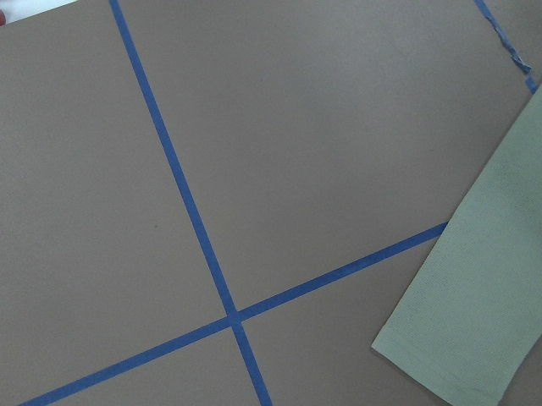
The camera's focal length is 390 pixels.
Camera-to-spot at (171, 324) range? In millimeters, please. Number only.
372
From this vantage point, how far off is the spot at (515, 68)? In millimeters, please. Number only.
443
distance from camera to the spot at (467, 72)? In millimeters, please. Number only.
441
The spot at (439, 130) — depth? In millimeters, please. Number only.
424
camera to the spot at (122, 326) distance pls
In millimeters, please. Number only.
370
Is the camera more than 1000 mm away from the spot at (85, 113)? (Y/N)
N.
